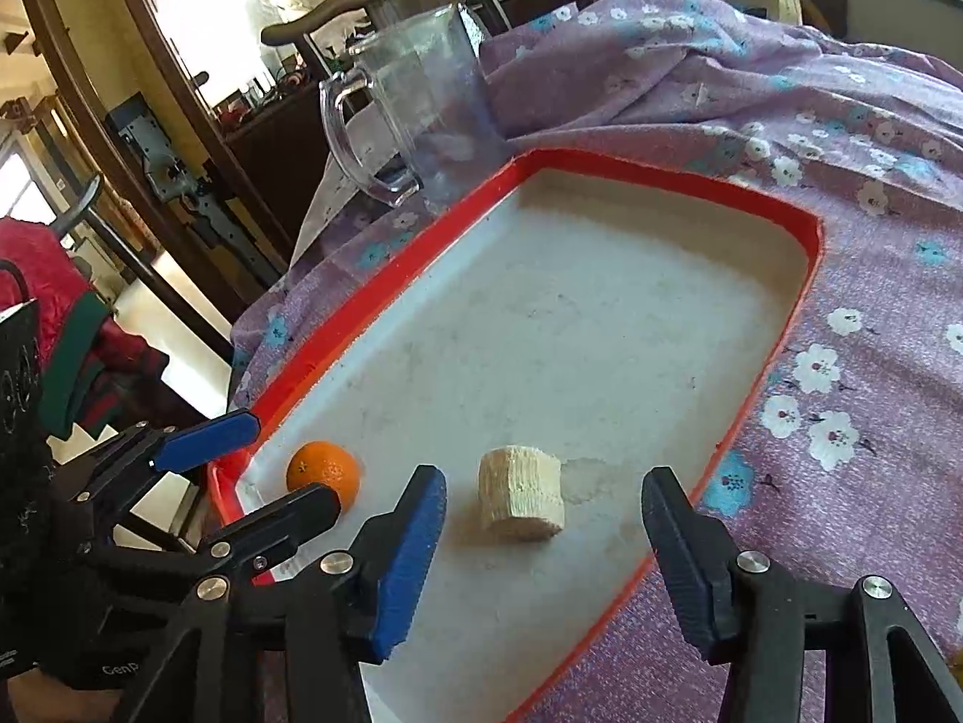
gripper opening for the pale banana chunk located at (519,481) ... 30 mm
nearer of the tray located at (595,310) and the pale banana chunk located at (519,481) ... The pale banana chunk
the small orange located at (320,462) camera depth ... 179 mm
